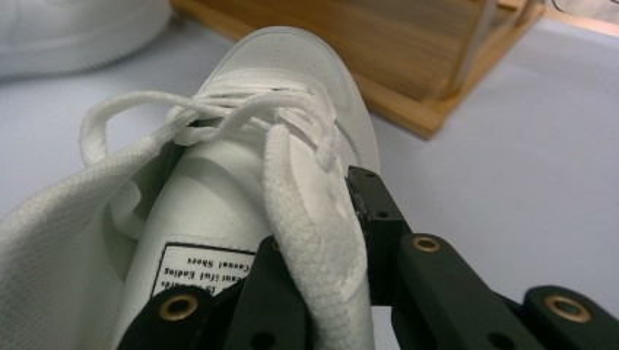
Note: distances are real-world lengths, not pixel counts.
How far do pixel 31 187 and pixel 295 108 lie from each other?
20.2cm

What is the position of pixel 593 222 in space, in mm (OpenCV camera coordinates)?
(160, 27, 177)

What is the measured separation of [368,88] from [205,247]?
0.606ft

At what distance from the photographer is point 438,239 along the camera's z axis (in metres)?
0.08

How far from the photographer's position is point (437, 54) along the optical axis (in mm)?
274

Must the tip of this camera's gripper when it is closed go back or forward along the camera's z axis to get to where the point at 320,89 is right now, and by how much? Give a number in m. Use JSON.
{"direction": "forward", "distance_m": 0.067}

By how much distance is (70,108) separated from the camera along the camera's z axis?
0.854ft

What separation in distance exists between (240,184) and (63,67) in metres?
0.26

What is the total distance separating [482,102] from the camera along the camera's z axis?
24.0cm

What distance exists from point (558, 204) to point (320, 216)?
7.00 inches

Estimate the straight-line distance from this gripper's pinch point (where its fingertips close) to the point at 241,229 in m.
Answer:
0.03

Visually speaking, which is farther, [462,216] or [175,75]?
[175,75]

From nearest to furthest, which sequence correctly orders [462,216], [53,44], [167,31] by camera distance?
[462,216]
[53,44]
[167,31]

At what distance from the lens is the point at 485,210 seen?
0.607 feet

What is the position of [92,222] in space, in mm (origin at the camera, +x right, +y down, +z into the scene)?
(-60, 13, 88)

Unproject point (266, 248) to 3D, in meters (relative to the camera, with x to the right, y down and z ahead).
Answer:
(-0.011, 0.019, 0.080)

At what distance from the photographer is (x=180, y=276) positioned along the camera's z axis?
0.310 ft

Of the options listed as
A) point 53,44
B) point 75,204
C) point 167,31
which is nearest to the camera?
point 75,204

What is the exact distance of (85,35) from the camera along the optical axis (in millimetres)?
267

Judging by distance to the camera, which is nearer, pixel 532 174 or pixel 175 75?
pixel 532 174

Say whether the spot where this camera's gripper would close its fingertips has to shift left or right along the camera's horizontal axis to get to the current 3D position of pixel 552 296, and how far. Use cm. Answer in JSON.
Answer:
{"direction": "right", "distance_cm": 3.7}

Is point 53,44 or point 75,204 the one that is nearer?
point 75,204

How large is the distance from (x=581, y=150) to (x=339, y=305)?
230 millimetres

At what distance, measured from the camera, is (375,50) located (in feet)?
0.93

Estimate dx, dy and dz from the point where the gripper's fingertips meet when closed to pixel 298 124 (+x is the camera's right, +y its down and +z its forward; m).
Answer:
(-0.013, -0.026, 0.011)

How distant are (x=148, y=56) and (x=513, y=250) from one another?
0.33 m

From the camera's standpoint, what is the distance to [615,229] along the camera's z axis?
6.85 inches
